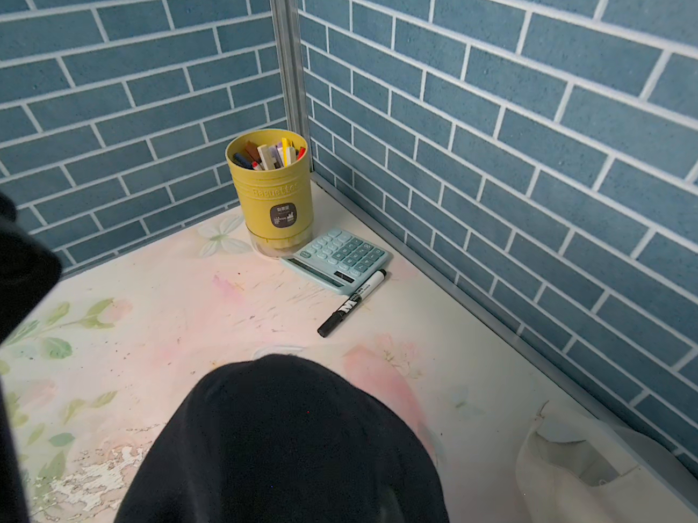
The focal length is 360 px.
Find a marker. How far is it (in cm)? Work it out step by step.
Position in the image: (377, 278)
Edges: (319, 334), (384, 271)
Size in pixels = √((384 - 319)² + (334 - 271)²) = 91 px
True size ≈ 14.4 cm
Distance = focal length × true size / size in pixels = 360 × 14.4 / 91 = 57.0 cm
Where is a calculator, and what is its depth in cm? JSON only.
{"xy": [338, 260], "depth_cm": 58.6}
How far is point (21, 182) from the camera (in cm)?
53.5
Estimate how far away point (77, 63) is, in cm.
50.1
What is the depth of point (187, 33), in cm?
56.3
